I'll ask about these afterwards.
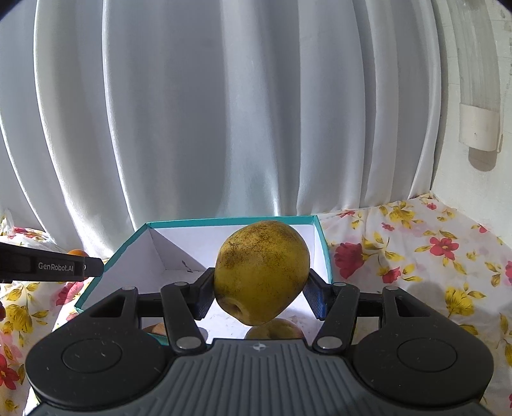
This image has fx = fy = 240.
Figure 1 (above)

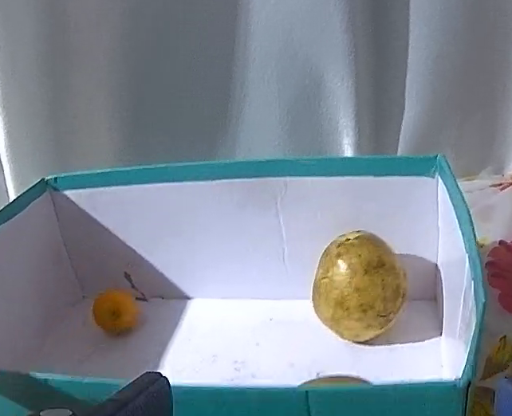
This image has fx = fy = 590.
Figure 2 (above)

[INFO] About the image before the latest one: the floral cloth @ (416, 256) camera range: 14.0 in
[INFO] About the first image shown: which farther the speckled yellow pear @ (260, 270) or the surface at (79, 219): The surface at (79, 219)
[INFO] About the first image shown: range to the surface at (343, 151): 17.4 in
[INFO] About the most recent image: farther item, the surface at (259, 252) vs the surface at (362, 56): The surface at (362, 56)
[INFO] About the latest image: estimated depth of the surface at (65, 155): 19.0 in
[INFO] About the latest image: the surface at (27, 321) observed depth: 15.5 in
